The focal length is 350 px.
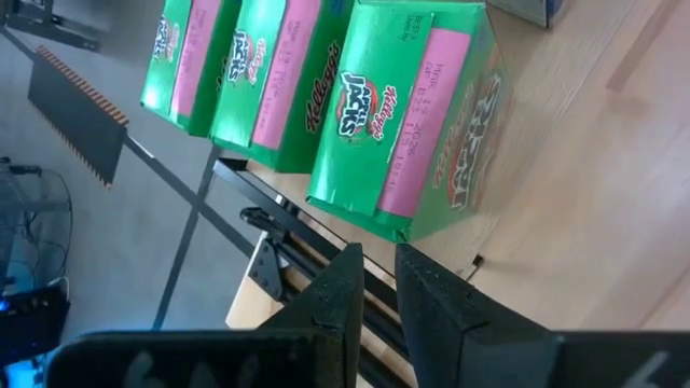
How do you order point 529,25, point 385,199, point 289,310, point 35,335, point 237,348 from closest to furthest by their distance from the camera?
point 237,348, point 289,310, point 385,199, point 529,25, point 35,335

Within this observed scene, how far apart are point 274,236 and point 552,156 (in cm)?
32.0

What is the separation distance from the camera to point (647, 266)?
28.5 cm

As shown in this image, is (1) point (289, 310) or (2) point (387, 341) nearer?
(1) point (289, 310)

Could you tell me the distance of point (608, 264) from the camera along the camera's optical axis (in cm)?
29.8

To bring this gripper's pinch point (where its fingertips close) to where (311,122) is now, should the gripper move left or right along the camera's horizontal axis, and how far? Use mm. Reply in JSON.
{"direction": "left", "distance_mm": 25}

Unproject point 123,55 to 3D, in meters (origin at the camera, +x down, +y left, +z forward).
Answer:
(-0.868, 1.374, 2.115)

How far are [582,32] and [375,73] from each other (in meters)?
0.147

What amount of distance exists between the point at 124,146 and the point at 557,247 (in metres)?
2.432

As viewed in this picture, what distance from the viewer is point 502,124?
0.629 ft

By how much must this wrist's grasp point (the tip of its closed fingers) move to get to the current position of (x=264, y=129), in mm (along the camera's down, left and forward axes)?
(-44, 41, 19)

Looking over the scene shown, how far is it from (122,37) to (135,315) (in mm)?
1717

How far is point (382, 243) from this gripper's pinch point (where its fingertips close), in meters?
0.133

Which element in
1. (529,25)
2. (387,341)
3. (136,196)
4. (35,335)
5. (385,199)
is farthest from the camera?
(35,335)

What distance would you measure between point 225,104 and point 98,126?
8.832 ft

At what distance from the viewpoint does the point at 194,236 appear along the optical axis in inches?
72.49

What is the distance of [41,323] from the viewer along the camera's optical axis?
2515 millimetres

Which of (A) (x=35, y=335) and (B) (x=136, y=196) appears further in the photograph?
(A) (x=35, y=335)

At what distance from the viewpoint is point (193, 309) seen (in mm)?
1874

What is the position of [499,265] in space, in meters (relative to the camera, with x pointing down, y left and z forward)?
(0.067, -0.149, 0.342)

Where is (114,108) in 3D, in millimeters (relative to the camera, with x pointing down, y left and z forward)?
(-560, 1468, 2178)

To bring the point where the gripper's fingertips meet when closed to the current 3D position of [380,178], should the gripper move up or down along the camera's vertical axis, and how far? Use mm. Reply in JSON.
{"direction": "up", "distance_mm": 25}

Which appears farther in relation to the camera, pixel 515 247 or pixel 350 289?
pixel 515 247

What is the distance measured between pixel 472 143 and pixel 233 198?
165.0 cm

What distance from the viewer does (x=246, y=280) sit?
501 mm

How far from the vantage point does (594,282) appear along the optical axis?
0.304 metres

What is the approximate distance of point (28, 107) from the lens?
2785 millimetres
